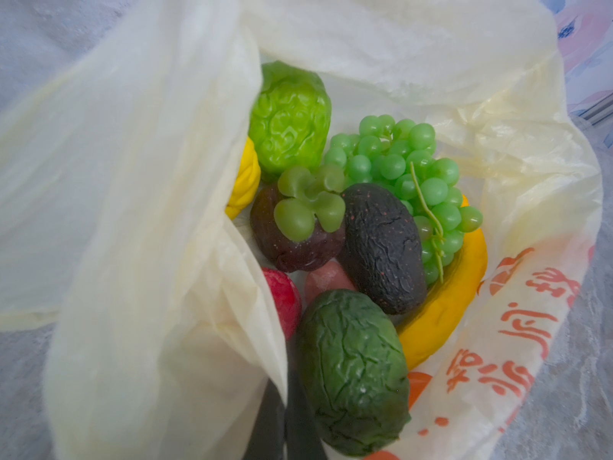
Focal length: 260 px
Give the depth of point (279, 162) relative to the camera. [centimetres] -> 13.8 cm
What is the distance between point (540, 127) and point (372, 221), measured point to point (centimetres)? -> 16.0 cm
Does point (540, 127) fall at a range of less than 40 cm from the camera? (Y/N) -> Y
